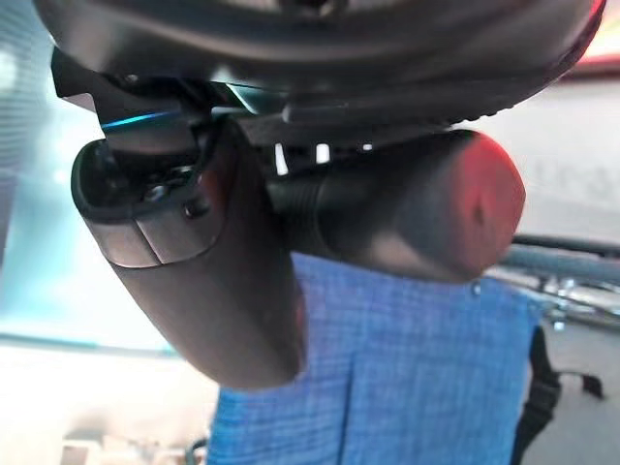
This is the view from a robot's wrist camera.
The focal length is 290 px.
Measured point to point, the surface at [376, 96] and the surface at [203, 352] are 68 mm apart.
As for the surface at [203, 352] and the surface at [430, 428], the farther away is the surface at [430, 428].
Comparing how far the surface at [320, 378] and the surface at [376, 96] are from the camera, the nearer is the surface at [376, 96].
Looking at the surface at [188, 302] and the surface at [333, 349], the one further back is the surface at [333, 349].
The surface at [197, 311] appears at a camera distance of 63 mm.
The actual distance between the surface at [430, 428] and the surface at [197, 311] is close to 277 mm.
